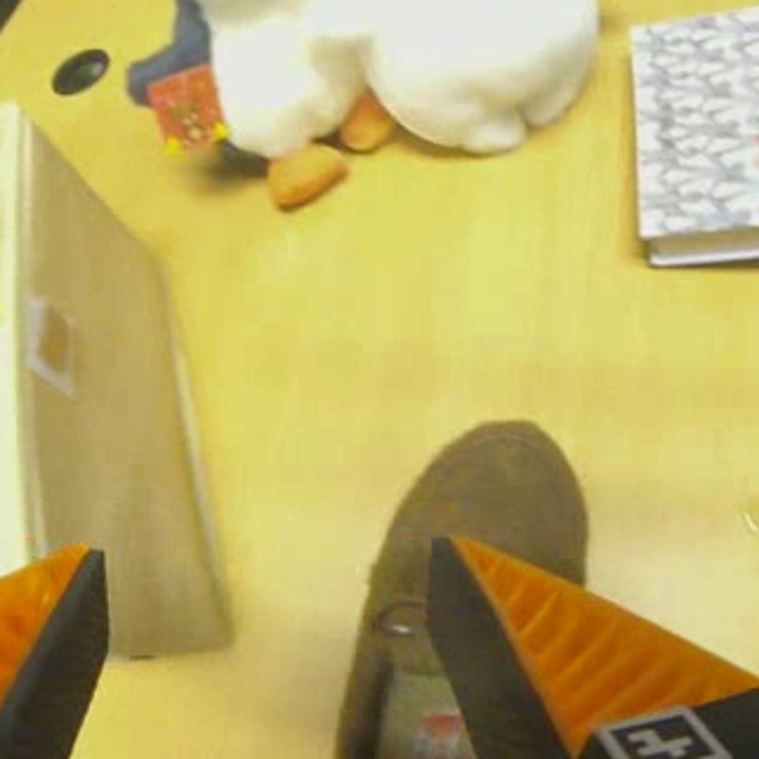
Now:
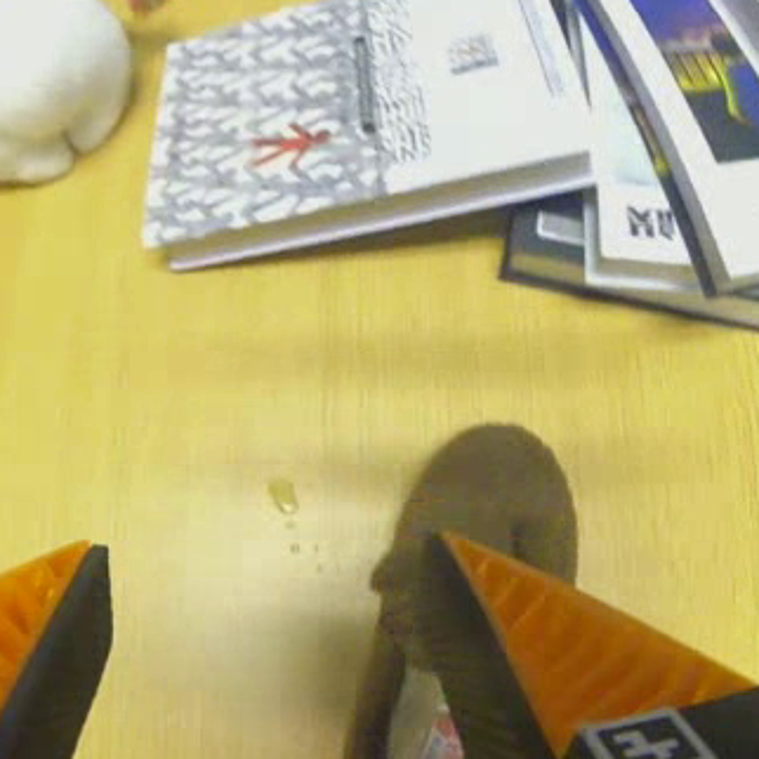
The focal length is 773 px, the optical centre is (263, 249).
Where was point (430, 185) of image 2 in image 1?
out of view
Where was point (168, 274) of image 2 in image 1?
[644, 268]
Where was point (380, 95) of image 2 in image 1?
out of view
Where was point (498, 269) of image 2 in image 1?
out of view
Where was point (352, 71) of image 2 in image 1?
out of view
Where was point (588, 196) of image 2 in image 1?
out of view
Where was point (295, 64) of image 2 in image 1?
out of view
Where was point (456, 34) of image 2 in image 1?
out of view
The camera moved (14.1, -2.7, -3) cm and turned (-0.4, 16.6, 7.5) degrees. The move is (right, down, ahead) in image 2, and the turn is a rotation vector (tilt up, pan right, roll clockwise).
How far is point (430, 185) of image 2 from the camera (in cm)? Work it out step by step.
In image 1: out of view, so can't triangulate
Depth ≈ 34.8 cm
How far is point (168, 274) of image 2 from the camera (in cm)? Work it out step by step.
In image 1: (644, 268)
Lens distortion: too large to triangulate
Depth ≈ 44.3 cm
